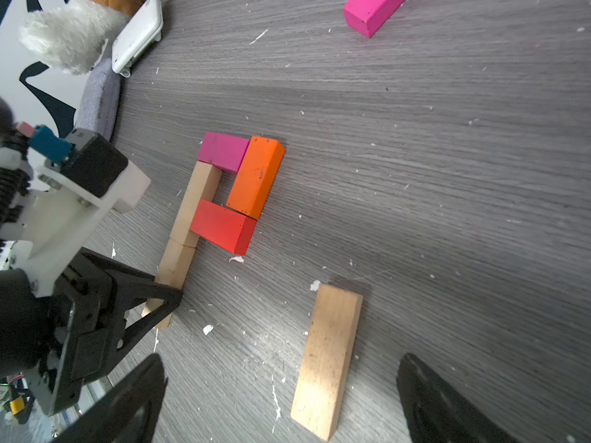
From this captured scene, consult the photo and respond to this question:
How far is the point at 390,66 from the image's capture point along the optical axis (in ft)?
0.584

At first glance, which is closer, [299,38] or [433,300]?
[433,300]

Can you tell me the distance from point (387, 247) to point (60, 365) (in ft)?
0.648

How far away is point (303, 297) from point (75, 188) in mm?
150

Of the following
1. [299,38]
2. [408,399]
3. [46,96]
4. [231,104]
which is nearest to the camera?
[408,399]

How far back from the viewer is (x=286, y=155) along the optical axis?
0.675 ft

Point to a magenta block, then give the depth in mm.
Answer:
(223, 151), 223 mm

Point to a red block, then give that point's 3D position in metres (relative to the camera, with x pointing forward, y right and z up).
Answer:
[223,226], at (0.203, -0.060, -0.004)

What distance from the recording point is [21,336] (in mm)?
128

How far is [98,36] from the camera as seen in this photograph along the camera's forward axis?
373 millimetres

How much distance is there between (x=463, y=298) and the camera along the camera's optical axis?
130 millimetres

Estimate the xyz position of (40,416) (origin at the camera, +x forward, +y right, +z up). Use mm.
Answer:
(292, -316, -226)

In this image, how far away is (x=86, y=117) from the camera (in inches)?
14.29

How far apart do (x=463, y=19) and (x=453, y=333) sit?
17.7cm

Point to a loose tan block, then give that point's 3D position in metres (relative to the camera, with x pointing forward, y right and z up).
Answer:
(327, 361), at (0.140, 0.018, -0.074)

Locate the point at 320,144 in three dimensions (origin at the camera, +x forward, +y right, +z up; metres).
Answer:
(0.192, 0.018, 0.055)

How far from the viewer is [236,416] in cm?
17.7

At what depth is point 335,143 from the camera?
186mm

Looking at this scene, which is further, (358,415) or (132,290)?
(132,290)

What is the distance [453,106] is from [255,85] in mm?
173

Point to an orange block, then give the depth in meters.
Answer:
(255,176), 0.197 meters
